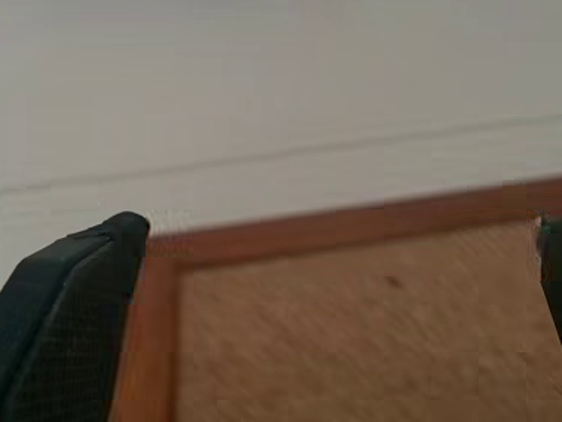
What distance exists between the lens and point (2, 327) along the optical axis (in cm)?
6.5

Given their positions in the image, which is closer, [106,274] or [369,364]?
[106,274]

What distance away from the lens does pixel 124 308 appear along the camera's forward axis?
3.59 inches

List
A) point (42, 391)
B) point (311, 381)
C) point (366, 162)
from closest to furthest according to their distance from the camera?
point (42, 391), point (311, 381), point (366, 162)

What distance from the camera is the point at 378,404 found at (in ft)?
0.484

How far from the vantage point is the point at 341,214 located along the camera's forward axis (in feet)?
0.666

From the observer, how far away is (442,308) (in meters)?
0.169

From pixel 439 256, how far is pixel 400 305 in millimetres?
24

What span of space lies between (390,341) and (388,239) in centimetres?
4.1

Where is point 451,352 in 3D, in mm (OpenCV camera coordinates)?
(45, 38, 157)

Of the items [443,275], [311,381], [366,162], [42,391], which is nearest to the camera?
[42,391]

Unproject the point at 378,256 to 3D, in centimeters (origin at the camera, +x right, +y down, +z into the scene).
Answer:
(3.1, 1.5, 18.8)

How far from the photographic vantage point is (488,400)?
0.145m

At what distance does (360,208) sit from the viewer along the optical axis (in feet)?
0.671

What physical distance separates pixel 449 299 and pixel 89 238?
118 mm

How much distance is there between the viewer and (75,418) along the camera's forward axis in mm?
72

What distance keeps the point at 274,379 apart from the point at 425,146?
0.440 ft

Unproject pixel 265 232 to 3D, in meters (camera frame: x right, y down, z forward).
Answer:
(-0.005, 0.007, 0.200)

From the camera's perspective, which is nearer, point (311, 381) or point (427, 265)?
point (311, 381)

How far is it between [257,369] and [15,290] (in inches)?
3.89

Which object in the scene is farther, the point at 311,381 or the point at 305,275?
the point at 305,275

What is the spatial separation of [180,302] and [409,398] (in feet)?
0.242

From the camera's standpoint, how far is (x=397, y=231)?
0.639ft
